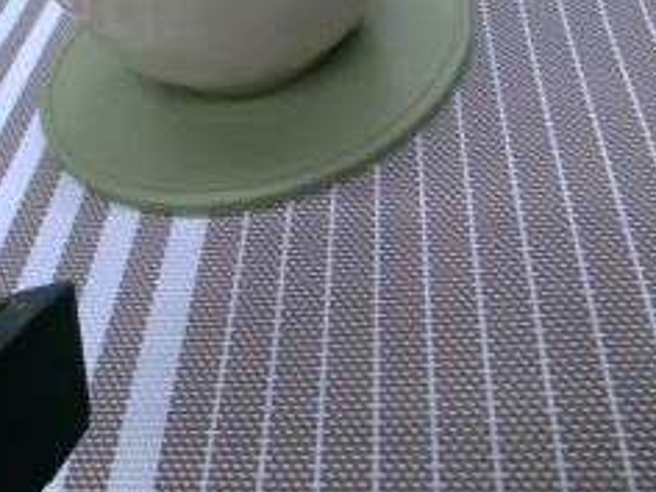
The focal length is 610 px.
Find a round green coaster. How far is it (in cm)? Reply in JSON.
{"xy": [182, 151], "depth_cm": 19.3}
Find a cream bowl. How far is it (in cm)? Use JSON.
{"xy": [218, 6], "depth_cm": 15.3}
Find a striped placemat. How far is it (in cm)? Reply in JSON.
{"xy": [384, 351], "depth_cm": 14.7}
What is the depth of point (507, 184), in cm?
16.9
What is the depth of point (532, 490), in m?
0.12
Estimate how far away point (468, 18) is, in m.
0.21
